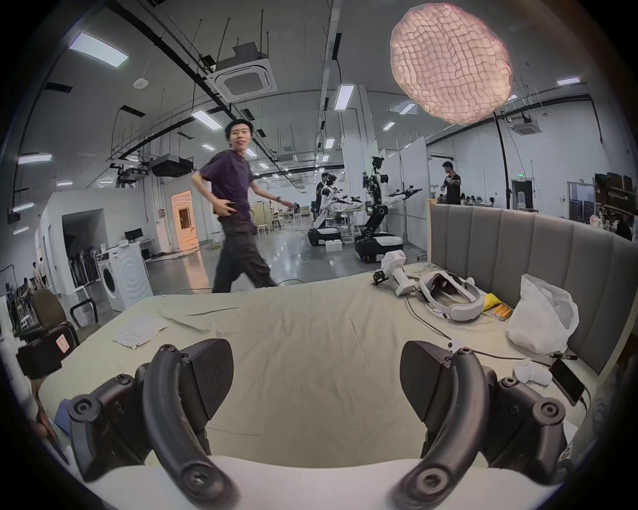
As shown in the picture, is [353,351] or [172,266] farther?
[172,266]

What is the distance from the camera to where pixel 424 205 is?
8.166 feet

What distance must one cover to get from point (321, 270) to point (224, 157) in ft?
6.12

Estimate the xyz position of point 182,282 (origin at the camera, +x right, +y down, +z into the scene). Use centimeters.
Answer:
(-240.6, 47.5, 273.0)

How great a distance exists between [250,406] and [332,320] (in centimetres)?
39.6

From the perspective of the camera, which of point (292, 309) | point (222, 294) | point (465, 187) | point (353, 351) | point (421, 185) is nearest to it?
point (353, 351)

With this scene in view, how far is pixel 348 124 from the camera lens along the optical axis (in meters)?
5.13

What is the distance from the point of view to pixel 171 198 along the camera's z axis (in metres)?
5.67

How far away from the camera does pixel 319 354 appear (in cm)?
48.2

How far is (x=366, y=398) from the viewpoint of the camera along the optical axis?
0.32 metres

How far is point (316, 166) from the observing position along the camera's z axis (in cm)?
680.9

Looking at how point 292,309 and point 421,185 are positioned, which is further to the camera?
point 421,185

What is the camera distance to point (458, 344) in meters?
0.36

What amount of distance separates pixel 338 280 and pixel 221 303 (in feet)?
2.03

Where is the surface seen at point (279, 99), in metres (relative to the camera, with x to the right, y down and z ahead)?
(-1.299, -5.153, 4.751)

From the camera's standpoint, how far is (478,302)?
0.46 metres

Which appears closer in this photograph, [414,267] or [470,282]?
[470,282]

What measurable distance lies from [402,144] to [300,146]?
4041 mm

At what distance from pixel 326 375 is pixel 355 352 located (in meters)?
0.11

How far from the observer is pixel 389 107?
5.13m

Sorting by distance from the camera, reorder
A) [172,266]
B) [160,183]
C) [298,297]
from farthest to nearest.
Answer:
[160,183] > [172,266] > [298,297]

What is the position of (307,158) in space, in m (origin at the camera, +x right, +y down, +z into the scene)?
(-0.457, -3.861, 6.915)

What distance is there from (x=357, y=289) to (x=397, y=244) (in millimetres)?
1924
